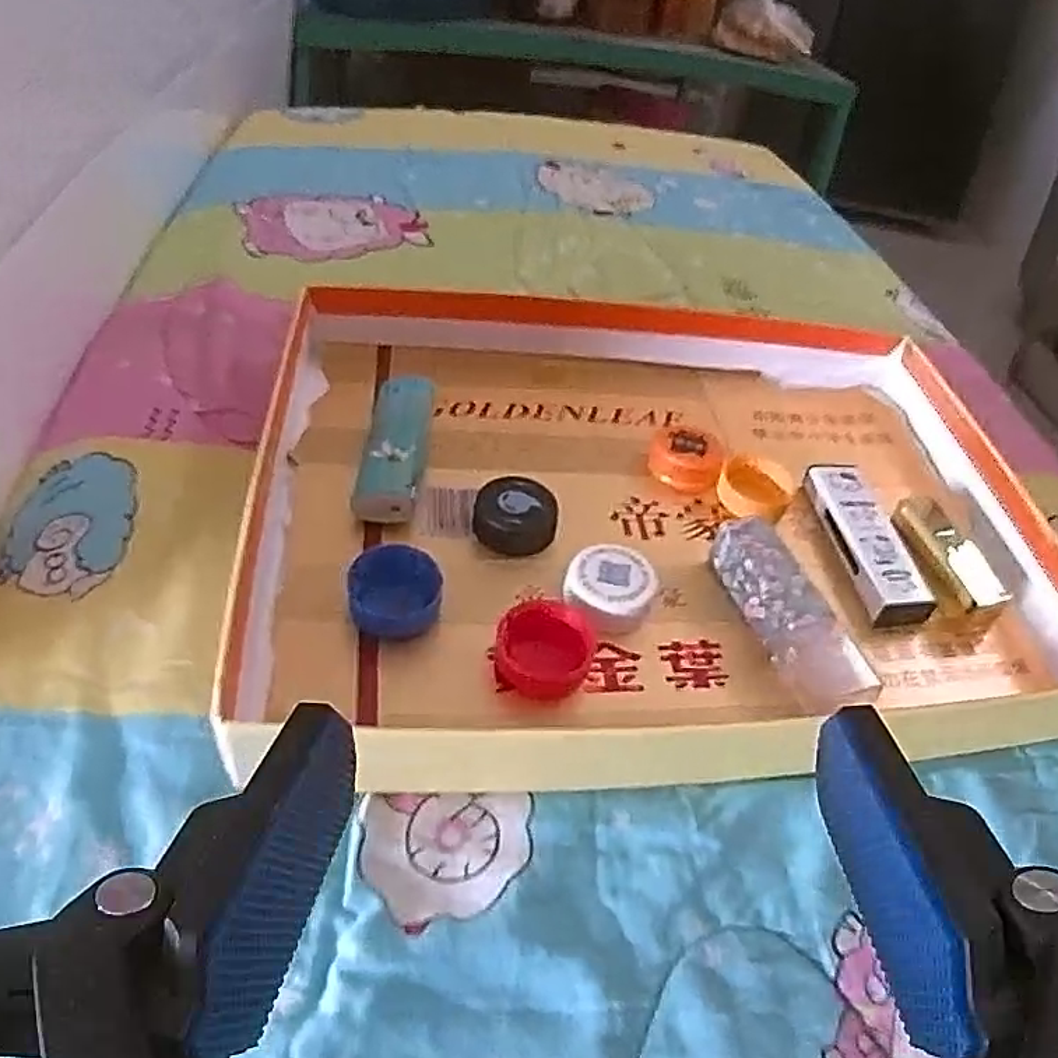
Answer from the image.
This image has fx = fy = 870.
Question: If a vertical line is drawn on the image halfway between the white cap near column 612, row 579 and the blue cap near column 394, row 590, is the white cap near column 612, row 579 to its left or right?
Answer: right

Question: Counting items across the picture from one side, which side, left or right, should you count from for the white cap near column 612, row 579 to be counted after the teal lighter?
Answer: left

